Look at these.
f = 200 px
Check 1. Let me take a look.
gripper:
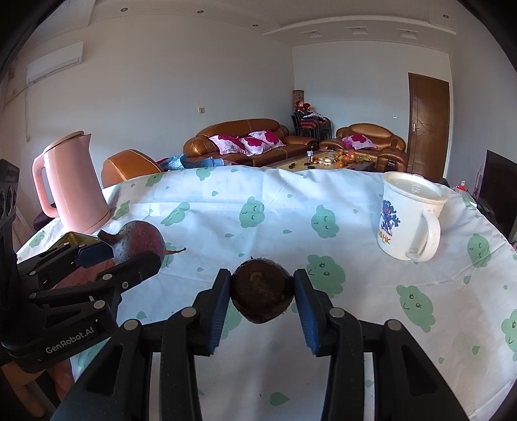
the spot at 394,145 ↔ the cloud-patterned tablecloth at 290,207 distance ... 11 feet
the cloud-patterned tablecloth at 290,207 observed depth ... 1 foot
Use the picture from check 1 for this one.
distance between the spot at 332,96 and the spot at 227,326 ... 15 feet
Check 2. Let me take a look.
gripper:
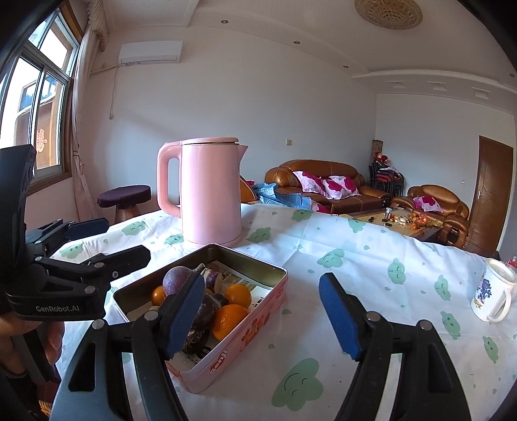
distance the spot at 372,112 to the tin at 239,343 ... 17 feet
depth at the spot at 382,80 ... 9 feet
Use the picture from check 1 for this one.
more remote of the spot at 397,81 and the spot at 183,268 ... the spot at 397,81
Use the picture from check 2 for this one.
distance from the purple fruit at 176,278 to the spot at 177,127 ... 8 feet
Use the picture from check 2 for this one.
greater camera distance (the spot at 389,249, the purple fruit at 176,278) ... the spot at 389,249
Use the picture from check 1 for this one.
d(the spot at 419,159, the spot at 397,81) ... 5 feet
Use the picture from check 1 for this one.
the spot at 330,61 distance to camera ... 10 feet
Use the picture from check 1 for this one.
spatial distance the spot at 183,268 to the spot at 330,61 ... 15 feet
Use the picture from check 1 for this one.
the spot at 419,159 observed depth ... 9 feet
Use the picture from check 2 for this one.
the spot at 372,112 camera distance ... 12 feet
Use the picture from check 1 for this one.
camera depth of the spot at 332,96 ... 11 feet
